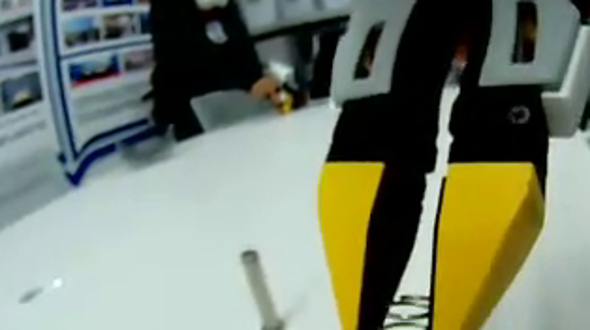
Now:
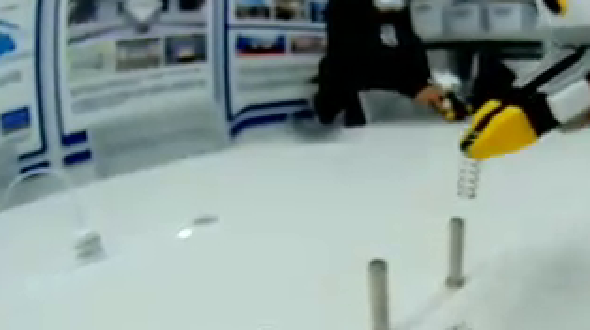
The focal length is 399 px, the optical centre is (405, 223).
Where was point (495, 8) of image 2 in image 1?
out of view
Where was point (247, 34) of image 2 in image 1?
[79, 62]
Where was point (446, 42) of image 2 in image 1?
[280, 29]
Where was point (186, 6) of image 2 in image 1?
[17, 45]
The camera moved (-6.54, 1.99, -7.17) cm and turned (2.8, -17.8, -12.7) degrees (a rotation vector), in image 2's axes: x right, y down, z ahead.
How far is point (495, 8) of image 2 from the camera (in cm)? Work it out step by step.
Match in image 1: out of view, so can't triangulate
Depth ≈ 235.0 cm
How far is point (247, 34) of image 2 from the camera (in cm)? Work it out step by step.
Match in image 1: (79, 62)
Lens distortion: too large to triangulate
Depth ≈ 208.6 cm
